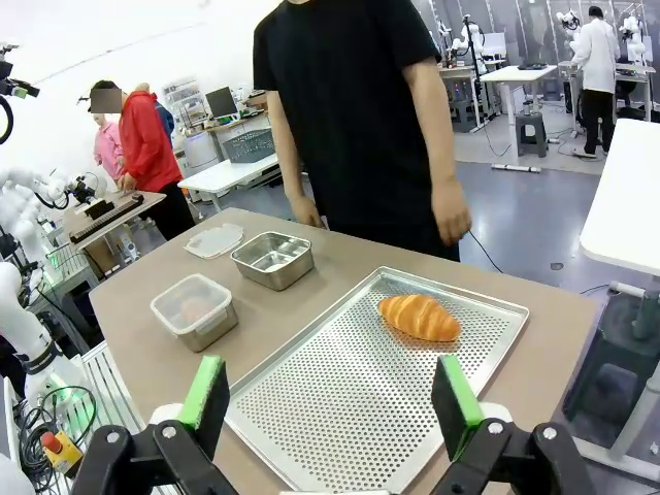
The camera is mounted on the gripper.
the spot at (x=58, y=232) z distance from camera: 2.2 m
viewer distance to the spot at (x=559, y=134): 3.6 m
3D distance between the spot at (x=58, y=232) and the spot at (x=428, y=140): 2.6 m
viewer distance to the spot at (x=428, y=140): 0.7 m
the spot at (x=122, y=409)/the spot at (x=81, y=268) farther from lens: The spot at (x=81, y=268)
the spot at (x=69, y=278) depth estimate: 1.6 m
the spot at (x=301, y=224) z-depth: 1.0 m
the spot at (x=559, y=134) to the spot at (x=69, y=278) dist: 4.7 m
